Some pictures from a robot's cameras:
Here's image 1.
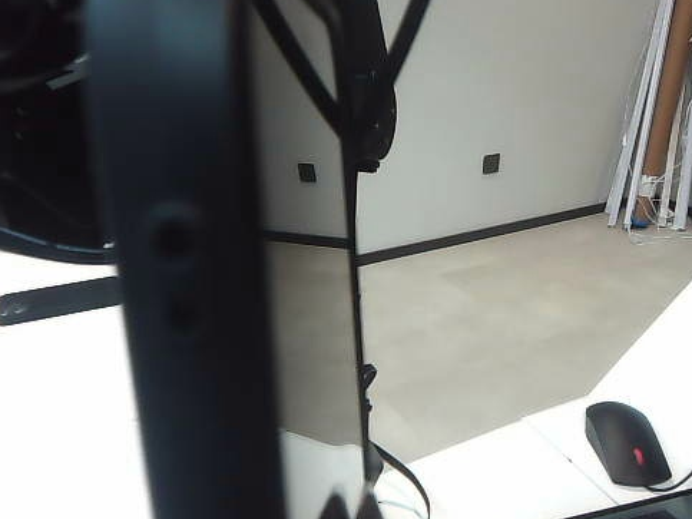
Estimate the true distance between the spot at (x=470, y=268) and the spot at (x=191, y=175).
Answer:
About 300 centimeters, straight-line.
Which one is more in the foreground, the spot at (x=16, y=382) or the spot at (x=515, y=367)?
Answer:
The spot at (x=16, y=382) is closer to the camera.
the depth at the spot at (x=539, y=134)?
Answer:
It's 329 centimeters away.
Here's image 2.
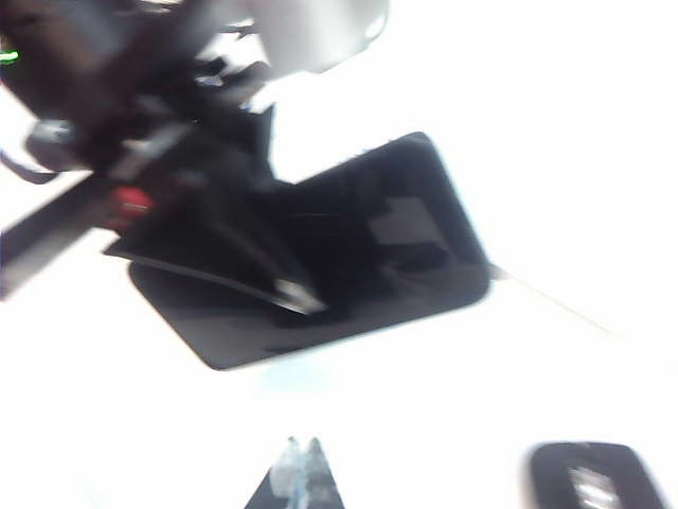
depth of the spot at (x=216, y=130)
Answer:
Estimated at 18 centimeters.
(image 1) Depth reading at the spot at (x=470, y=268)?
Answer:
Its depth is about 301 centimeters.
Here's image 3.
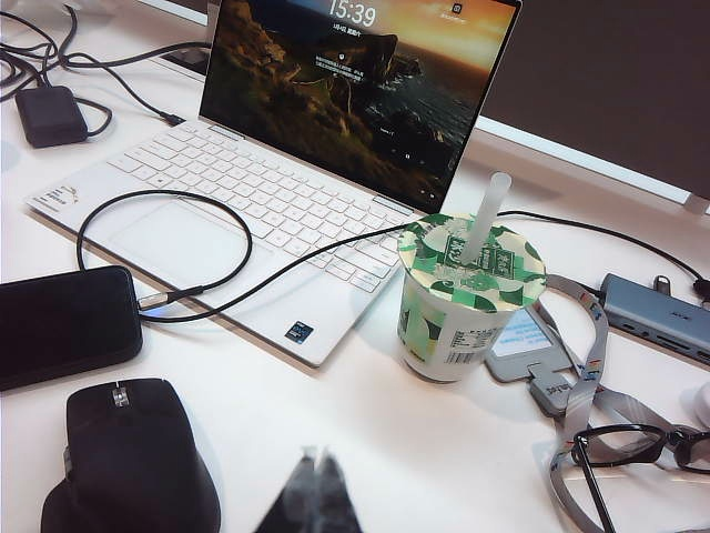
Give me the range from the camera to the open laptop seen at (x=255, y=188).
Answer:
The camera is 48 centimeters from the open laptop seen at (x=255, y=188).
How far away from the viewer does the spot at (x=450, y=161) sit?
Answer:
Depth: 47 centimeters.
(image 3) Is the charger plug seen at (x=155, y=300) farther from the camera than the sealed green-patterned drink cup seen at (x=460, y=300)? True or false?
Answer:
True
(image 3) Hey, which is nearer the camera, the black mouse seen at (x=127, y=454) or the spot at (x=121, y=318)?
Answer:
the black mouse seen at (x=127, y=454)
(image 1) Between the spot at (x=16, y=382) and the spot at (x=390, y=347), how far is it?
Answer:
approx 169 centimeters
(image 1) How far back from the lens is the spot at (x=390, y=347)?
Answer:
Close to 240 centimeters.
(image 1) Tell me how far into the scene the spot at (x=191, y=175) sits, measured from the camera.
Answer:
Looks like 7 centimeters.
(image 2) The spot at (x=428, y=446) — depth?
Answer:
Close to 25 centimeters.
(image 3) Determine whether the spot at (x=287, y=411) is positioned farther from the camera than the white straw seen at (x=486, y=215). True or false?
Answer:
True
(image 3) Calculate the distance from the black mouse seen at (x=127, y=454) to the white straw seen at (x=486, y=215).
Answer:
That's roughly 22 centimeters.
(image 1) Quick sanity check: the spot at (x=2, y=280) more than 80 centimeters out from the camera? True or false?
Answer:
True
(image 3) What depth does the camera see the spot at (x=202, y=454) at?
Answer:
The spot at (x=202, y=454) sits about 29 centimeters away.
